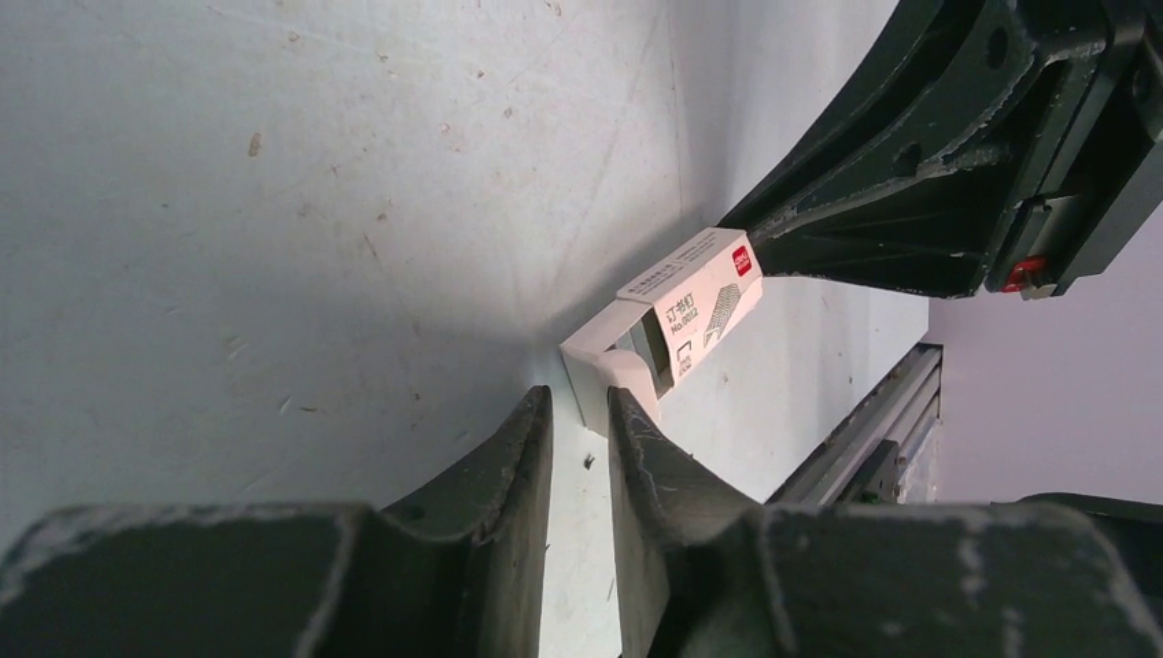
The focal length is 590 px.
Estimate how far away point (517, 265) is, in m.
0.145
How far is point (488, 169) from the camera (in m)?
0.136
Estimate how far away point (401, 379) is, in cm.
12.2
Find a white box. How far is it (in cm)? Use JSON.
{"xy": [635, 350], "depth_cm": 15.8}
